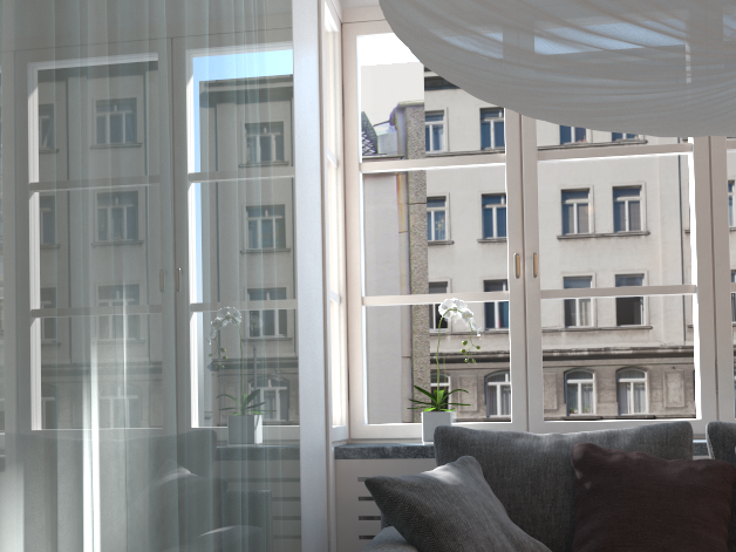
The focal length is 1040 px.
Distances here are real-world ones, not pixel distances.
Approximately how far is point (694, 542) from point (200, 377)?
163 centimetres

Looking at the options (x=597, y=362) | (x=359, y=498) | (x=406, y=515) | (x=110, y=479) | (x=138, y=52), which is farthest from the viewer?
(x=597, y=362)

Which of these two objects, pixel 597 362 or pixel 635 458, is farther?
pixel 597 362

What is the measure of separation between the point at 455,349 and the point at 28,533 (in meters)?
60.4

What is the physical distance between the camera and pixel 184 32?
2121 millimetres

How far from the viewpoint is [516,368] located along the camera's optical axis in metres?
3.97

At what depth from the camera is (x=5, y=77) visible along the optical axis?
1332 mm

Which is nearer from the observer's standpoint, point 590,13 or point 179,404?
point 590,13

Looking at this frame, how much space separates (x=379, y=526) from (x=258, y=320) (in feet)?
4.34

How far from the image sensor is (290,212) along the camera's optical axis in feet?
10.1

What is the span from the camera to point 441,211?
62457mm

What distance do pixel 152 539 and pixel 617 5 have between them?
1131mm

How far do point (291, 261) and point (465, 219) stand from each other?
5921cm

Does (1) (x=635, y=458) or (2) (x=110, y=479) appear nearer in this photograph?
(2) (x=110, y=479)

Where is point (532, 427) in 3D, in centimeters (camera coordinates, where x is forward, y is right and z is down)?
(393, 63, 58)

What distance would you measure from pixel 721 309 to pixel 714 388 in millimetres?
291

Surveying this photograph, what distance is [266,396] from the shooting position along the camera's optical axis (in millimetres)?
2684

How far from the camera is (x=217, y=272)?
2273mm

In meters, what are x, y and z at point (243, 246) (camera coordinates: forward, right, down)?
(2.51, -0.30, -0.07)

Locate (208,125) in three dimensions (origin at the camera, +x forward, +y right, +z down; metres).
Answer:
(2.26, -0.34, -0.32)

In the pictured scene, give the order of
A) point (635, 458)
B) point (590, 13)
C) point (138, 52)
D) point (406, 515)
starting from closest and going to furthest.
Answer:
1. point (590, 13)
2. point (138, 52)
3. point (406, 515)
4. point (635, 458)

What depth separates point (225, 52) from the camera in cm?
244

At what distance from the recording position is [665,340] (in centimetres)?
5643
